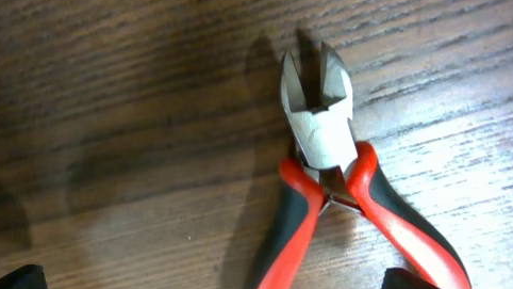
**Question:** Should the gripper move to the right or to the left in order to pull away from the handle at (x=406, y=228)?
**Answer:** Left

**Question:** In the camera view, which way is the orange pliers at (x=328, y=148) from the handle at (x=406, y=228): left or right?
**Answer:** Left

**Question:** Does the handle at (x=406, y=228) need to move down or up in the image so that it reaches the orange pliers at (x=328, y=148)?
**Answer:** Up

